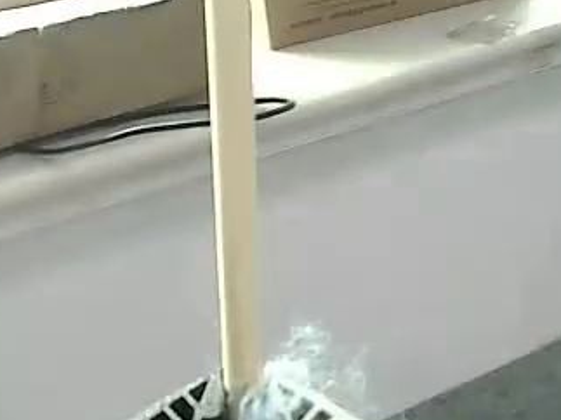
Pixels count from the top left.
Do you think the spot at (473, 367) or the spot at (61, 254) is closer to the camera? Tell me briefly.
The spot at (61, 254), it seems.
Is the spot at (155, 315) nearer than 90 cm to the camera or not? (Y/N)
Y
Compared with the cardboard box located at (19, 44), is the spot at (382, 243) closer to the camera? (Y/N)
N
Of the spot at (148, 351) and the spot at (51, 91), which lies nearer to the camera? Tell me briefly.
the spot at (51, 91)
